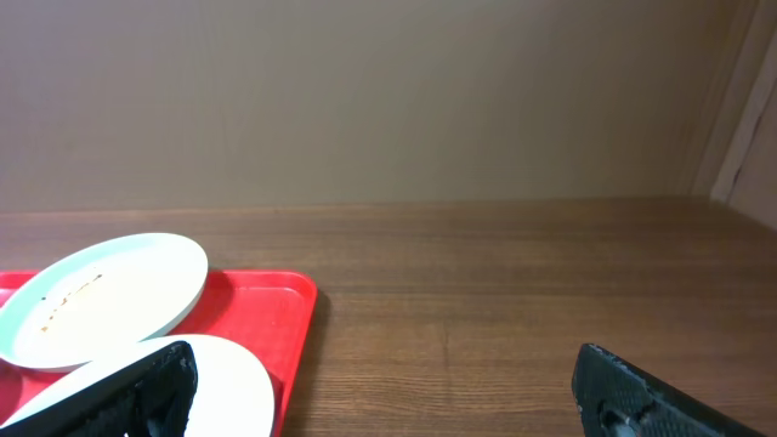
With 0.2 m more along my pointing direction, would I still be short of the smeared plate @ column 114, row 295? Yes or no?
Yes
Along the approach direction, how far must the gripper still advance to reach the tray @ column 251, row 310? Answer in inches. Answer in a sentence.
The approach-axis offset between the TCP and the tray @ column 251, row 310 is 9.7 in.
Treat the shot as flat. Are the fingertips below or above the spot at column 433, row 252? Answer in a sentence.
The fingertips appear below the spot at column 433, row 252 in the shot.
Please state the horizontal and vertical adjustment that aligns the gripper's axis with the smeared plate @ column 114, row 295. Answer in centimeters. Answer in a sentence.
The alignment correction needed for the smeared plate @ column 114, row 295 in the gripper's own frame is 28.6 cm left and 17.4 cm down.
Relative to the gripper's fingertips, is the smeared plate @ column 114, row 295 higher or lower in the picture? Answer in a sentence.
The smeared plate @ column 114, row 295 is higher in the picture.
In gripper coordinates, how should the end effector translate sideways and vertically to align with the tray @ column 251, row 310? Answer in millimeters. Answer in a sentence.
Aligning the claw with the tray @ column 251, row 310 in the tool frame takes 135 mm left and 178 mm down.
